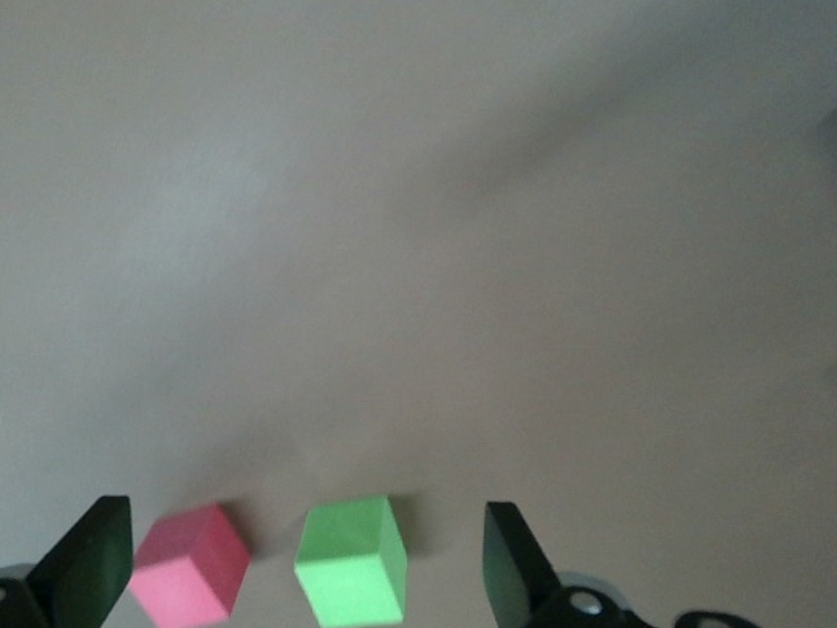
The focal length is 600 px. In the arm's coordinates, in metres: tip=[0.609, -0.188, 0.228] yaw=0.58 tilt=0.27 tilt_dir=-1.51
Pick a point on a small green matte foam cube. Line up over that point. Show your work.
Small green matte foam cube: pixel (350, 563)
Going straight down, the gripper lands at: (379, 287)
Offset right in the image ≈ -0.016 m
Offset up in the image ≈ -0.175 m
Image right, in the arm's axes = (cos(yaw), sin(yaw)) = (cos(0.58), sin(0.58)) = (0.836, 0.548)
Image up, in the arm's axes = (-sin(yaw), cos(yaw)) = (-0.548, 0.836)
Move = offset right × image right + offset up × image up = -0.016 × (0.836, 0.548) + (-0.175) × (-0.548, 0.836) = (0.083, -0.155) m
New position = tip + move = (0.609, -0.188) + (0.083, -0.155) = (0.692, -0.343) m
Distance to move = √(0.083² + (-0.155)²) = 0.176 m
Lined up before the move (within 0.02 m)? 0.176 ≥ 0.02, so no
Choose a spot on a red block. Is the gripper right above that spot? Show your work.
Red block: pixel (192, 559)
Going straight down, the gripper lands at: (379, 287)
Offset right in the image ≈ -0.127 m
Offset up in the image ≈ -0.186 m
Image right, in the arm's axes = (cos(yaw), sin(yaw)) = (cos(0.58), sin(0.58)) = (0.836, 0.548)
Image up, in the arm's axes = (-sin(yaw), cos(yaw)) = (-0.548, 0.836)
Move = offset right × image right + offset up × image up = -0.127 × (0.836, 0.548) + (-0.186) × (-0.548, 0.836) = (-0.004, -0.225) m
New position = tip + move = (0.609, -0.188) + (-0.004, -0.225) = (0.605, -0.413) m
Distance to move = √((-0.004)² + (-0.225)²) = 0.225 m
Lined up (within 0.02 m)? 0.225 ≥ 0.02, so no
